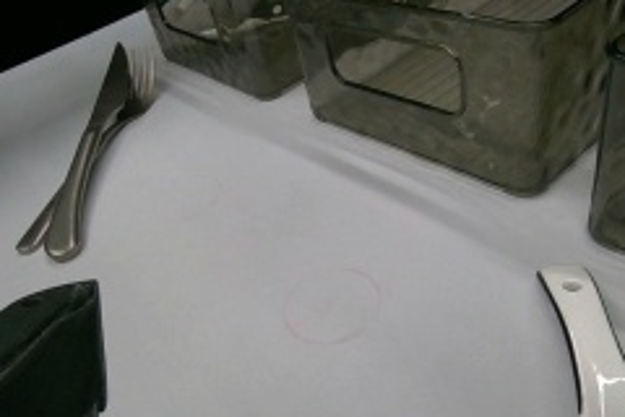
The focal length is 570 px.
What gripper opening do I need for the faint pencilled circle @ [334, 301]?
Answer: About 3.8 centimeters.
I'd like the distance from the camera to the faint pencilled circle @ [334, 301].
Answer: About 22.7 centimeters.
